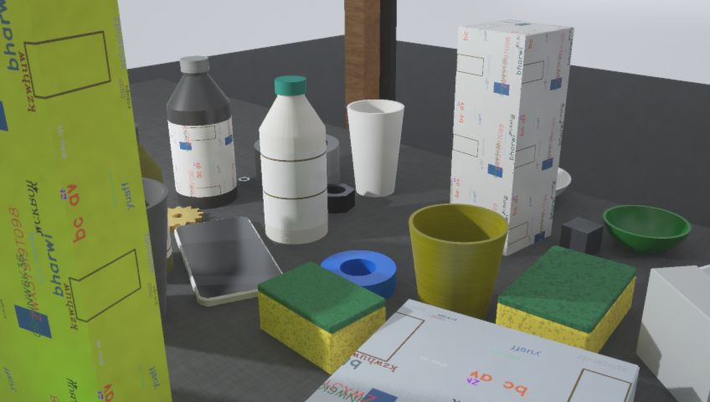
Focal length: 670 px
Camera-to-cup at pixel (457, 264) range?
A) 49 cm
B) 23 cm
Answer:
A
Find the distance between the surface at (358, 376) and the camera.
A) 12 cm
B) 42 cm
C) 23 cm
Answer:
B
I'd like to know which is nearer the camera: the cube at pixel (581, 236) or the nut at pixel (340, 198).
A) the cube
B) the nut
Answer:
A
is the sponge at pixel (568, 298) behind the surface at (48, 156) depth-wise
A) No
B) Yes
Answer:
B
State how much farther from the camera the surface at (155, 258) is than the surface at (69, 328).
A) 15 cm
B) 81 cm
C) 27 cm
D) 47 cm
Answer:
A
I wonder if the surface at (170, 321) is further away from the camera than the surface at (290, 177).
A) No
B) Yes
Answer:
A
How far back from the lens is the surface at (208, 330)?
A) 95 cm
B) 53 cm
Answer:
B
